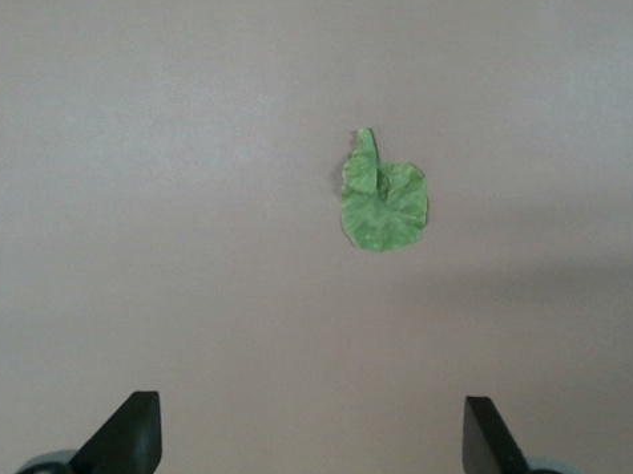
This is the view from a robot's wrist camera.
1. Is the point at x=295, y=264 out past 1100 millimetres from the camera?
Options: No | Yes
No
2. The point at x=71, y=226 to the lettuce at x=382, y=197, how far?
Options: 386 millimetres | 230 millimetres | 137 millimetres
386 millimetres
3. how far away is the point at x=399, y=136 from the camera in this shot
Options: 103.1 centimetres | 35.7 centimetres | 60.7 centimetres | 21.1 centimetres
60.7 centimetres
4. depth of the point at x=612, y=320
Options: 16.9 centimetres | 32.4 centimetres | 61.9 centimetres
61.9 centimetres
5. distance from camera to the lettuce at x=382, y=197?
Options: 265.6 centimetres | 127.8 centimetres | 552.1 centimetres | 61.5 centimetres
61.5 centimetres
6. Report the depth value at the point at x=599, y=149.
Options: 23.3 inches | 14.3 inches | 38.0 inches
23.3 inches
